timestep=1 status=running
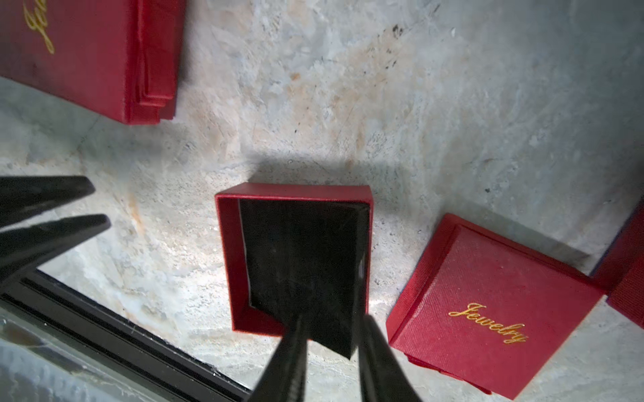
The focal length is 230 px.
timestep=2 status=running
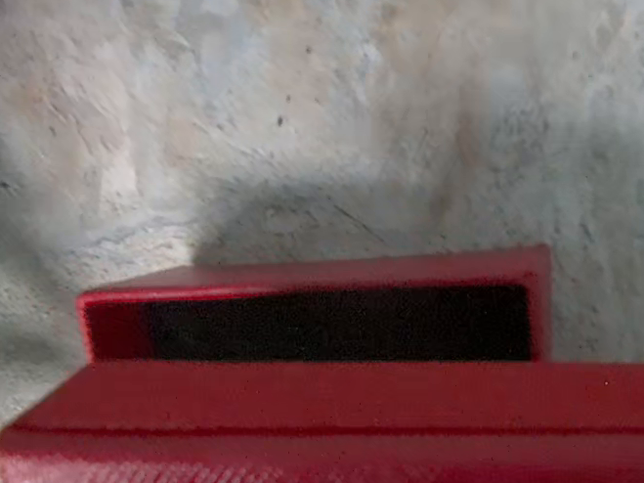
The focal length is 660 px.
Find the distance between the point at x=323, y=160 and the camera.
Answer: Roughly 13.6 cm
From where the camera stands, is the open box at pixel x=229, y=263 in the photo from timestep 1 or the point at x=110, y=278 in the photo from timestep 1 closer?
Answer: The open box at pixel x=229, y=263 in the photo from timestep 1
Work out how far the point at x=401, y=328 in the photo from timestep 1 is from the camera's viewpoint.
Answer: Roughly 13.7 cm
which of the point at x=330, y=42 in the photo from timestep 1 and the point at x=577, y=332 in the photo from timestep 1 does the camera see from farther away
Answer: The point at x=577, y=332 in the photo from timestep 1
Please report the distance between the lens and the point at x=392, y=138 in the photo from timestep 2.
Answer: Roughly 13.0 cm
